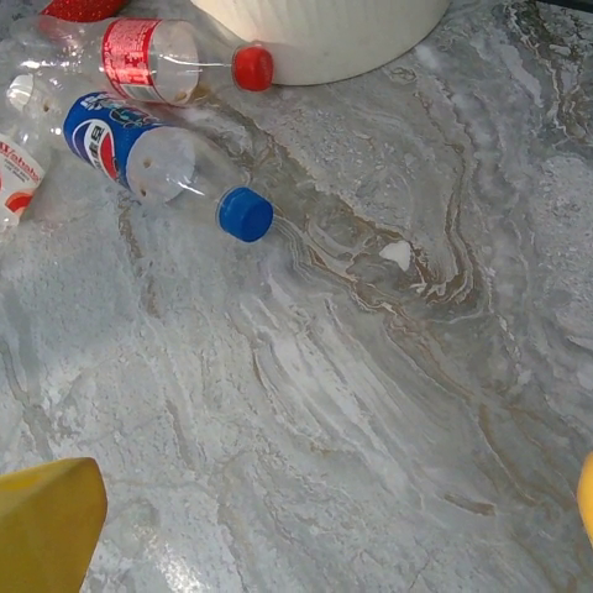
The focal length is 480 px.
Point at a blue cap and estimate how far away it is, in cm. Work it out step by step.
Location: (243, 213)
Opposite edges: (221, 202), (270, 227)
Apparent size = √((270 - 221)² + (227 - 202)²) = 55 px
Physical size ≈ 3.3 cm
Distance from the camera = focal length × physical size / apparent size = 480 × 3.3 / 55 = 28.8 cm
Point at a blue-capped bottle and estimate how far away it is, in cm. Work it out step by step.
Location: (167, 163)
Opposite edges: (124, 187), (157, 120)
Apparent size = √((157 - 124)² + (187 - 120)²) = 75 px
Physical size ≈ 4.9 cm
Distance from the camera = focal length × physical size / apparent size = 480 × 4.9 / 75 = 31.4 cm
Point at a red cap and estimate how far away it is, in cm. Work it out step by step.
Location: (252, 64)
Opposite edges: (253, 45), (253, 90)
Apparent size = 90 - 45 = 45 px
Physical size ≈ 3.1 cm
Distance from the camera = focal length × physical size / apparent size = 480 × 3.1 / 45 = 33.1 cm
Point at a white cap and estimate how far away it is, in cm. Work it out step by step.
Location: (19, 93)
Opposite edges: (13, 105), (28, 74)
Apparent size = √((28 - 13)² + (105 - 74)²) = 34 px
Physical size ≈ 3.0 cm
Distance from the camera = focal length × physical size / apparent size = 480 × 3.0 / 34 = 42.4 cm
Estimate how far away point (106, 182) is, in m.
0.388
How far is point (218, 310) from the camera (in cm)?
31.3
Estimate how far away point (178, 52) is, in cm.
36.6
